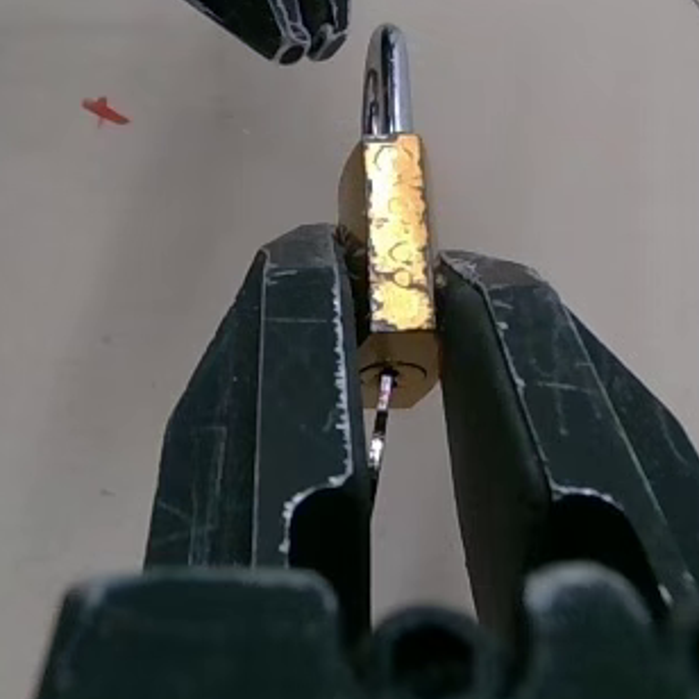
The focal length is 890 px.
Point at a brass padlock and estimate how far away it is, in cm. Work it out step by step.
Pixel: (386, 230)
Edge pixels: (341, 223), (429, 212)
Size in the image = √((429 - 341)² + (223 - 212)²) = 89 px
Physical size ≈ 1.1 cm
Depth = focal length × physical size / size in the image = 890 × 1.1 / 89 = 11.0 cm
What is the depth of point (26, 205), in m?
0.232
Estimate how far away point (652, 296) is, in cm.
24.2
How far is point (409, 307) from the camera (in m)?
0.095
